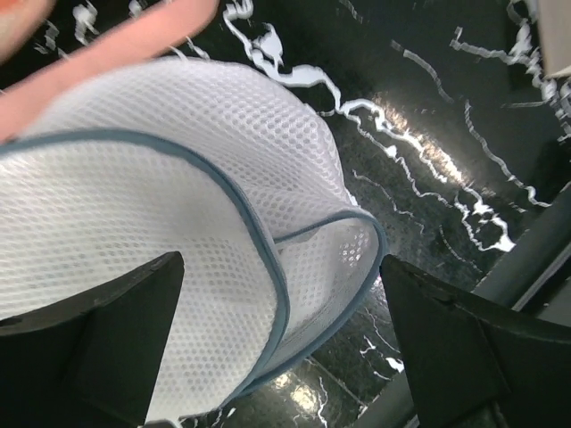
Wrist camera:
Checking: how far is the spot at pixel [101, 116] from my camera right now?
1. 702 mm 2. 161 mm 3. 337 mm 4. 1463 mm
2.

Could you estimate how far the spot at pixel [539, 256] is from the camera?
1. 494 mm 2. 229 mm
2.

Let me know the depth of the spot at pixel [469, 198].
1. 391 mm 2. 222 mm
2.

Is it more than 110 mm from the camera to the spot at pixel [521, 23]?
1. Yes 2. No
1.

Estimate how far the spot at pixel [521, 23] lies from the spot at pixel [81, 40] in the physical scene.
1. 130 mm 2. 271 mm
2.

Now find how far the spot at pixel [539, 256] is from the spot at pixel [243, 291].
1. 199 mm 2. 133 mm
1.

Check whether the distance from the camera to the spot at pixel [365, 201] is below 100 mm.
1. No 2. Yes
1.

